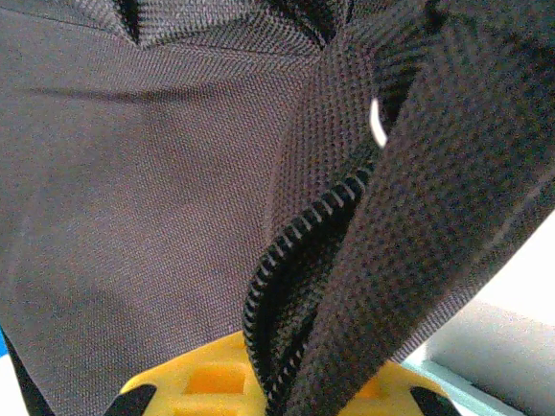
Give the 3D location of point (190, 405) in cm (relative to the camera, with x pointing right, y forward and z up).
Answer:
(-1.4, 5.8, -3.1)

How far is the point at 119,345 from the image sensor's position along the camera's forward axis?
157mm

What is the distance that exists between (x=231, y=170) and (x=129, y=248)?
59 millimetres

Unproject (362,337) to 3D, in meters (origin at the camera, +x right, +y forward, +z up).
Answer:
(0.011, 0.047, -0.016)

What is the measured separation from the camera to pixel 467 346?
194 mm

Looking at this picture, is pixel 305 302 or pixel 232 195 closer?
pixel 305 302

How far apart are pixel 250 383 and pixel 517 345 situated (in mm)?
163

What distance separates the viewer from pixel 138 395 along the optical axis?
0.060 m

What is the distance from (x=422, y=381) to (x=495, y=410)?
15.3 centimetres

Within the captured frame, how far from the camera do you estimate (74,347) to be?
6.61 inches

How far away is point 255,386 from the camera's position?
0.063 meters

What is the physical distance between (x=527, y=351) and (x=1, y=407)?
2.179 feet

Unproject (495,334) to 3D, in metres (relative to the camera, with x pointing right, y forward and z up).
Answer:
(0.105, 0.180, -0.061)

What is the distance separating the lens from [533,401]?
18.0cm

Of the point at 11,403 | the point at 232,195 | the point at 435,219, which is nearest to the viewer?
the point at 435,219

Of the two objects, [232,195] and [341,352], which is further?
[232,195]

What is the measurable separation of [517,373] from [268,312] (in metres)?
0.179

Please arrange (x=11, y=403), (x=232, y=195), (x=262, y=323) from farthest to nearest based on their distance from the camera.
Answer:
(x=11, y=403) > (x=232, y=195) > (x=262, y=323)

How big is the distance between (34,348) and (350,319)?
194 millimetres

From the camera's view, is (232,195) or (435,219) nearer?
(435,219)

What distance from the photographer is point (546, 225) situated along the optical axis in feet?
0.484

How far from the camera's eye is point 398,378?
0.215ft

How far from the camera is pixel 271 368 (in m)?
0.063
